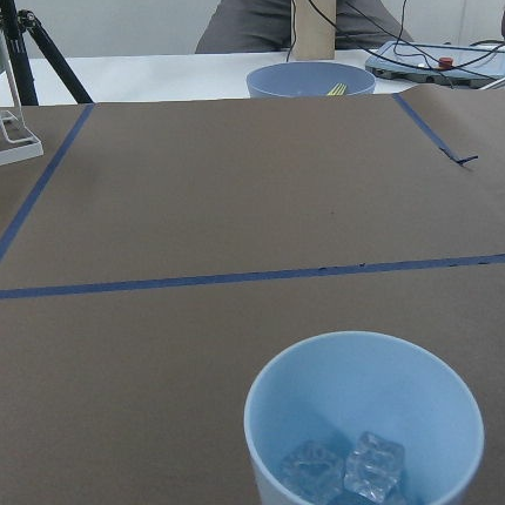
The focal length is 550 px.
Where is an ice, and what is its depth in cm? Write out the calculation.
Pixel: (376, 458)
Edge pixels: (348, 457), (398, 477)
Apparent size = √((398 - 348)² + (477 - 457)²) = 54 px
Physical size ≈ 2.0 cm
Distance from the camera = focal length · physical size / apparent size = 550 · 2.0 / 54 = 20.4 cm
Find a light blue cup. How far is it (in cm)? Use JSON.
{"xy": [342, 384], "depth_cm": 21.5}
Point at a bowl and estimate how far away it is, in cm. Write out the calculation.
Pixel: (303, 76)
Edge pixels: (247, 81), (372, 76)
Apparent size = √((372 - 247)² + (81 - 76)²) = 125 px
Physical size ≈ 19.6 cm
Distance from the camera = focal length · physical size / apparent size = 550 · 19.6 / 125 = 86.2 cm
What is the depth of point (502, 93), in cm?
74.9
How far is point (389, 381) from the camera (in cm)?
21.1
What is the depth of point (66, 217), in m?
0.456
